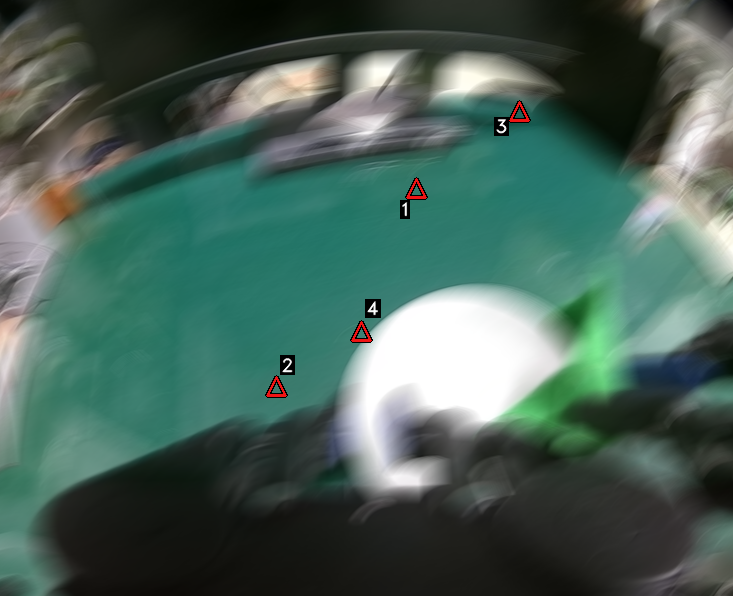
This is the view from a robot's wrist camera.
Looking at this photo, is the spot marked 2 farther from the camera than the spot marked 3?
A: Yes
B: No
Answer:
B: No
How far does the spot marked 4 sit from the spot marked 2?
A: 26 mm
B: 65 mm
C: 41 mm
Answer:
B: 65 mm
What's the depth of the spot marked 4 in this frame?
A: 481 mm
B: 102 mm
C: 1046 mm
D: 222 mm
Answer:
D: 222 mm
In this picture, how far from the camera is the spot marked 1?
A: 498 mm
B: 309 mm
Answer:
B: 309 mm
